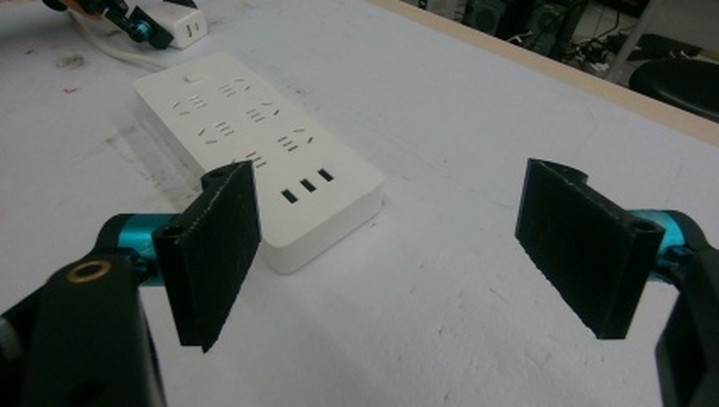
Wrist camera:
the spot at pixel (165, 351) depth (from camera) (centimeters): 18.9
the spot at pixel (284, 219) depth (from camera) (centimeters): 21.2
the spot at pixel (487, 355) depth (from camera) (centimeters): 19.5
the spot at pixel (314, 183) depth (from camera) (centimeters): 23.0
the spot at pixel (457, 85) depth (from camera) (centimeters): 36.6
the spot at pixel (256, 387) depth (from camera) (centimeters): 18.1
